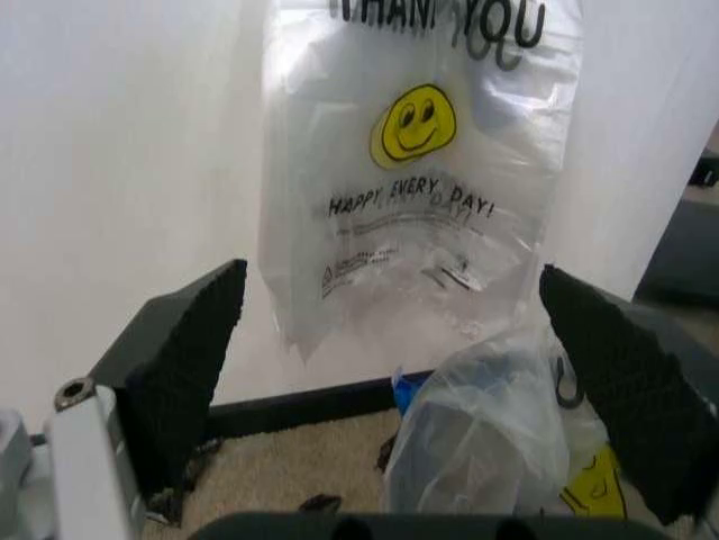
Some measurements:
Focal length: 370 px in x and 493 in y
The z-distance from the camera to the point at column 183, row 141 is 36.0cm.
Between the point at column 27, row 258 and the point at column 328, row 367, the greater distance from the camera belongs to the point at column 328, row 367.
The photo places the point at column 130, row 253 at a depth of 39.3cm.
Measured from the camera, the closer of the point at column 171, row 208 and the point at column 380, row 74 is the point at column 380, row 74.
The z-distance from the camera to the point at column 565, row 63 is 32.9cm.
The distance from the point at column 171, row 208 to the point at column 27, row 258 is 14.5cm.
